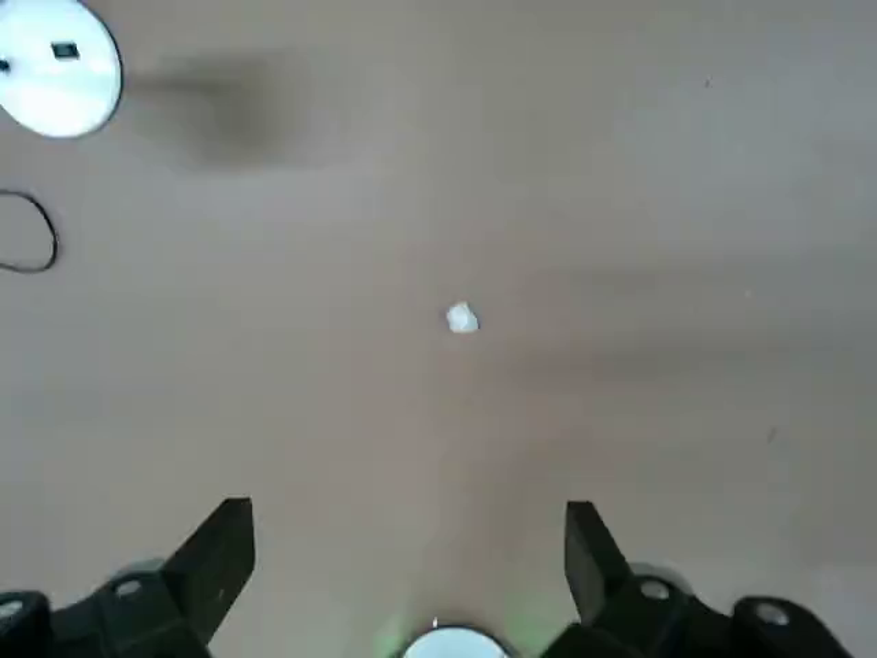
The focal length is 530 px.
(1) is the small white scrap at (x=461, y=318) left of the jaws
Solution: no
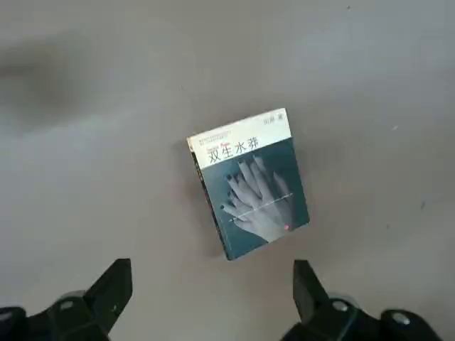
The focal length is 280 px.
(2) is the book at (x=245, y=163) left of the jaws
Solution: no
